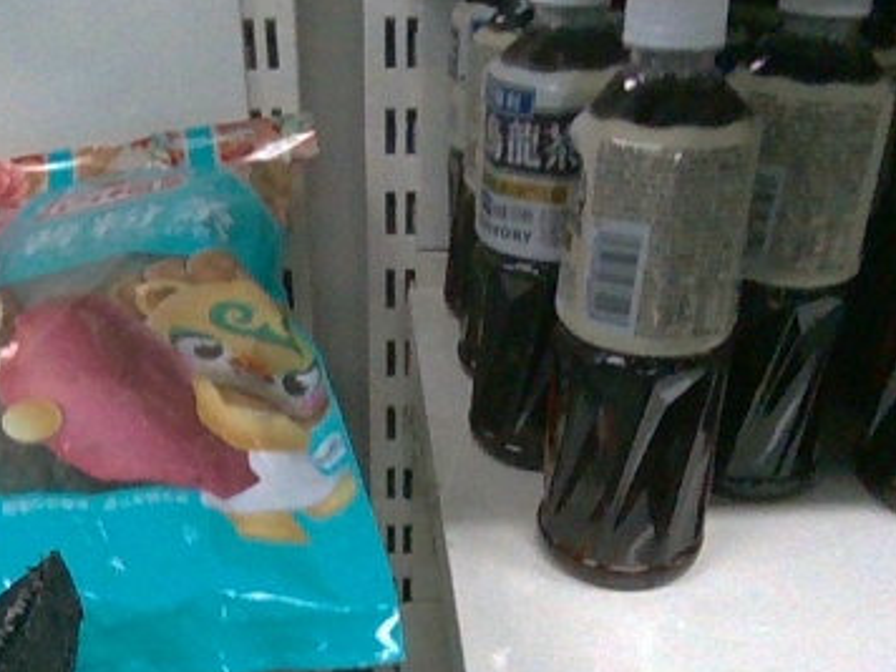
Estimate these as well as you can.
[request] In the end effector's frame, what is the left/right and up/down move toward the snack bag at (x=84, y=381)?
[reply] Left by 0.108 meters, down by 0.094 meters.
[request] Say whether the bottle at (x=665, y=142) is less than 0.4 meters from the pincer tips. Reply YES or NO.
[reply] YES.
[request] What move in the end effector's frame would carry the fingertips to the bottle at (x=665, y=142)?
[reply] Right by 0.072 meters, down by 0.021 meters, forward by 0.220 meters.
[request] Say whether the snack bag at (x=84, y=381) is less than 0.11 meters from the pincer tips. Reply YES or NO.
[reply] NO.
